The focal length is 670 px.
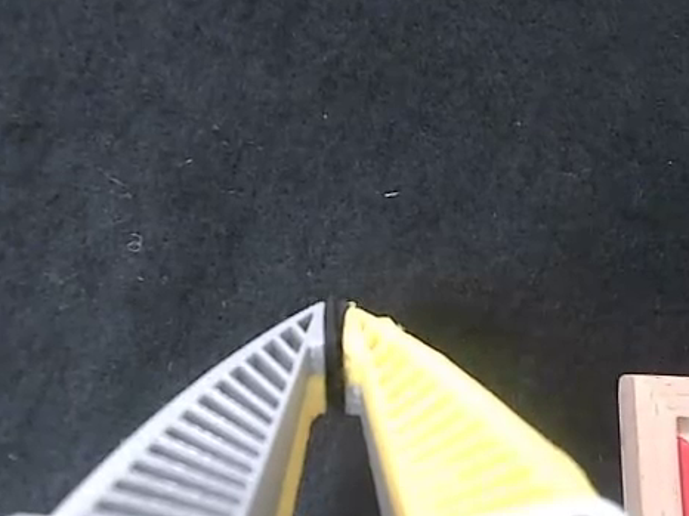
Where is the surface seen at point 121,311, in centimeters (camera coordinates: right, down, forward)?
(-5.4, 1.3, 16.7)

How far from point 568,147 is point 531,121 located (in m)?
0.01

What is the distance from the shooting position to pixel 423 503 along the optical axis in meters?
0.09

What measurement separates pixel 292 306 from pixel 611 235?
87 mm

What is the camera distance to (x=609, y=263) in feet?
0.58

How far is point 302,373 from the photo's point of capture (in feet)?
0.39

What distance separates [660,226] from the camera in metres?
0.18

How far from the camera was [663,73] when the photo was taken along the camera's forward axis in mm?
189

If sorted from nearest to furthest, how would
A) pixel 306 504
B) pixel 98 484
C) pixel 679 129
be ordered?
pixel 98 484, pixel 306 504, pixel 679 129

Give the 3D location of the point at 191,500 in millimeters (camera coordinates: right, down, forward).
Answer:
(-19, 31, 88)

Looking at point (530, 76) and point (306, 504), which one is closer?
point (306, 504)

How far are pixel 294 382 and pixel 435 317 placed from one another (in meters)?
0.07

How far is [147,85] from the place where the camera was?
0.590 feet

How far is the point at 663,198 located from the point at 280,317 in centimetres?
10.9

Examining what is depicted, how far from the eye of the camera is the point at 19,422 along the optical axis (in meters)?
0.16

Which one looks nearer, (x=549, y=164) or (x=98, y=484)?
(x=98, y=484)

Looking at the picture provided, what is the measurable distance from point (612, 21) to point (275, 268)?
12.2 cm

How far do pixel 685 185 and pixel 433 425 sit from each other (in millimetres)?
122

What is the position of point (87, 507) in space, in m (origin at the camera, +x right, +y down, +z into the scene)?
(-0.032, 0.031, 0.087)

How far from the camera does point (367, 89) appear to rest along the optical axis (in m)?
0.18

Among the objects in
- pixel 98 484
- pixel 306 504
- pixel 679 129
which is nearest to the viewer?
pixel 98 484

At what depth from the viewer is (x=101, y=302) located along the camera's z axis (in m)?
0.17
